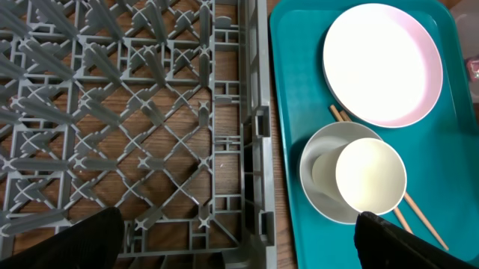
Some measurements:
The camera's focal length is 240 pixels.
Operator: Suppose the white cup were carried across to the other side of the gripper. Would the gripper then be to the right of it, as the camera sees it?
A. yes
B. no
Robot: A
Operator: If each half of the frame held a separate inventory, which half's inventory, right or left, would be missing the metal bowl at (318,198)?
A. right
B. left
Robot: B
